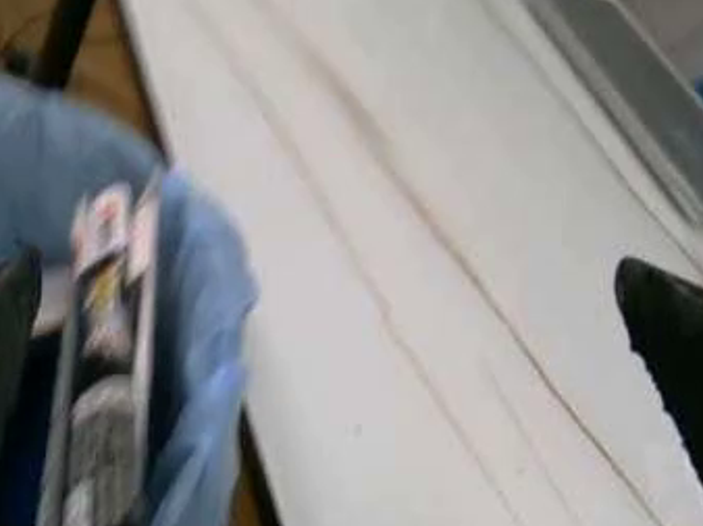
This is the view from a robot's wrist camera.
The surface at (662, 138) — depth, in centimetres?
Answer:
The camera is 75.6 centimetres from the surface at (662, 138).
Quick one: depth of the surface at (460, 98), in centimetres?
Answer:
65.6 centimetres.
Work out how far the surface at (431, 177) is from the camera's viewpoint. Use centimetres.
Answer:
About 55.2 centimetres.
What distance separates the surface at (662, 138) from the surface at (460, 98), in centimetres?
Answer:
About 24.3 centimetres, straight-line.
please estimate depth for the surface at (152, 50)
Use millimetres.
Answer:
481 millimetres from the camera.
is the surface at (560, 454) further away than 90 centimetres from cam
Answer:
no
